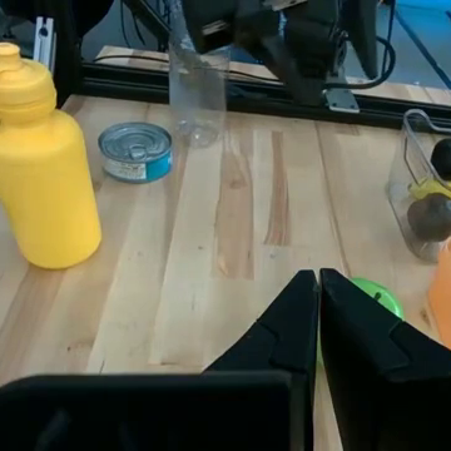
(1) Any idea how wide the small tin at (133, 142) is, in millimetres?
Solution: 77 mm
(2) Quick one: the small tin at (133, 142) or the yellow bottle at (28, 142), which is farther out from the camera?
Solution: the small tin
